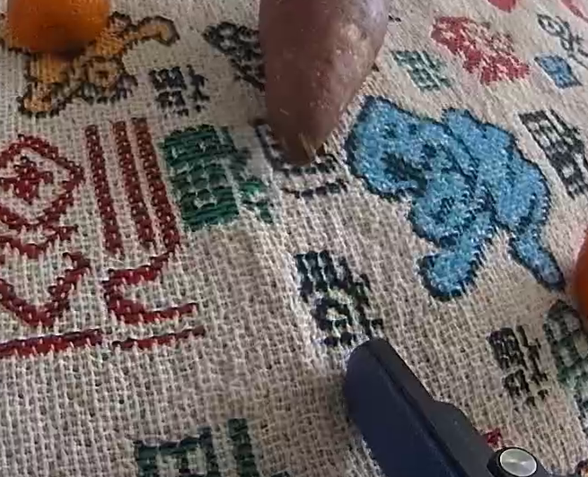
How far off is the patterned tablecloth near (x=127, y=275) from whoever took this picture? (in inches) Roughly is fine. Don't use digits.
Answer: Five inches
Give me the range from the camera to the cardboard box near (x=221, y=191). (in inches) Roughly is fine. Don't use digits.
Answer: Not in the image
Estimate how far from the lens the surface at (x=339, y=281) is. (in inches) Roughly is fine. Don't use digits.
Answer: Five inches
